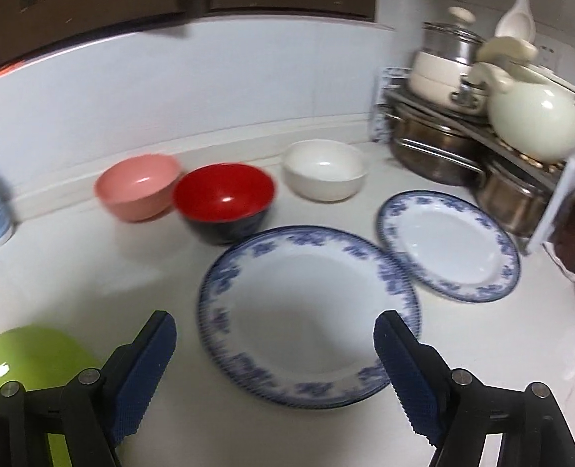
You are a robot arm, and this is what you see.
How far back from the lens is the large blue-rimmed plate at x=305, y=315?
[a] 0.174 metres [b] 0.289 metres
[b] 0.289 metres

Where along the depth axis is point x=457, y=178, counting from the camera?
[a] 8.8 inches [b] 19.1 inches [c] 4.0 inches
[b] 19.1 inches

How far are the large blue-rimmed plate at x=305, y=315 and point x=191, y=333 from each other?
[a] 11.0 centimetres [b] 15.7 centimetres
[a] 11.0 centimetres

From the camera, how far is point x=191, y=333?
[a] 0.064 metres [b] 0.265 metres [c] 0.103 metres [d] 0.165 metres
[b] 0.265 metres

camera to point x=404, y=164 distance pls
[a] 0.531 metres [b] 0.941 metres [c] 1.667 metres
[a] 0.531 metres

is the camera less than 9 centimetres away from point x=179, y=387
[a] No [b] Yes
[a] No

